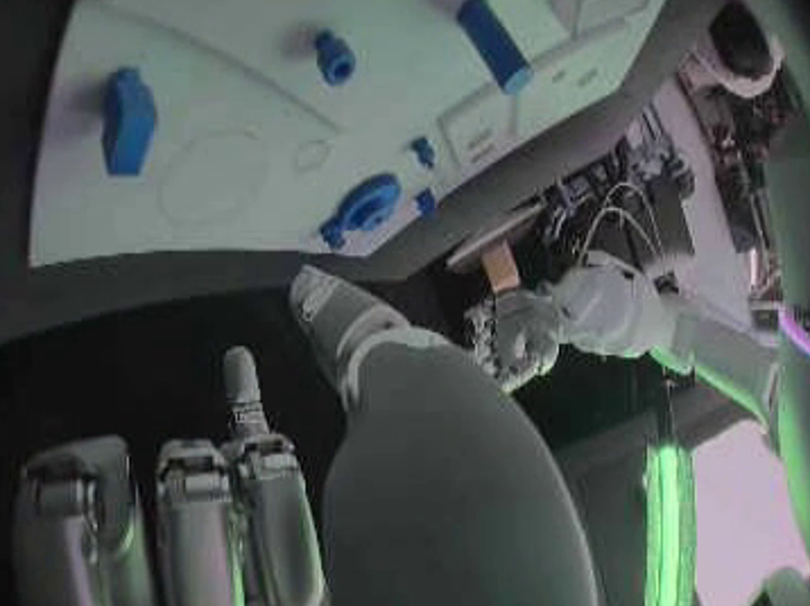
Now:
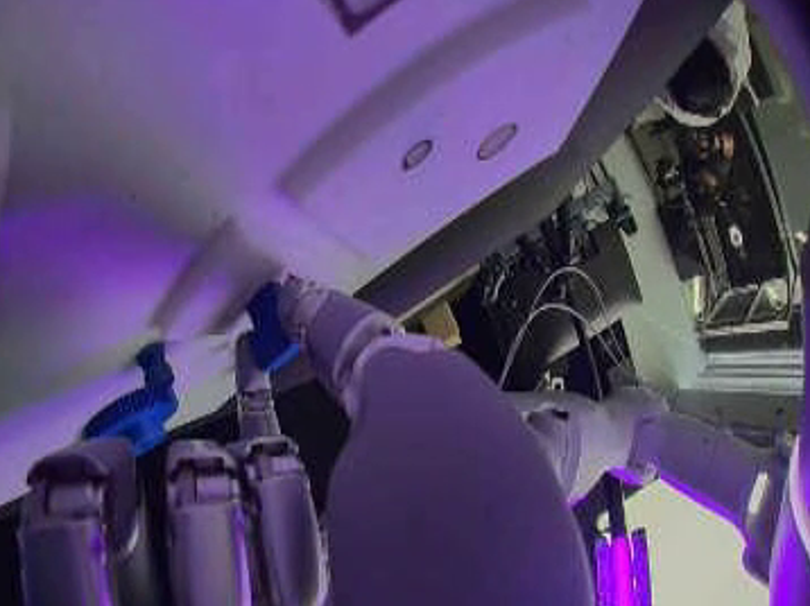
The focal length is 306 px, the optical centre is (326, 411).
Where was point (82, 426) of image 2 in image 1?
[351, 186]
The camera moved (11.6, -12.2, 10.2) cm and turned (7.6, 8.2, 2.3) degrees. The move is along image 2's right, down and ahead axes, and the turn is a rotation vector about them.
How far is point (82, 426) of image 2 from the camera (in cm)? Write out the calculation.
In image 1: (351, 186)
Lens distortion: too large to triangulate
Estimated depth ~ 13.7 cm
